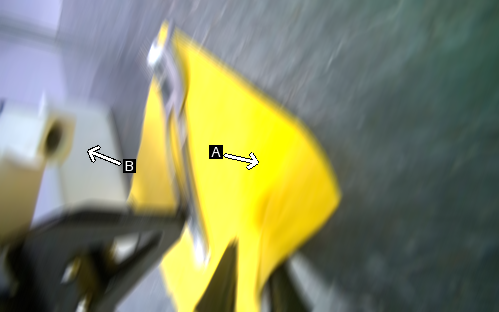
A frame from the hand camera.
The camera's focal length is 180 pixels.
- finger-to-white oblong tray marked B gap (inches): 10
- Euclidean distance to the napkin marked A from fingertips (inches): 2
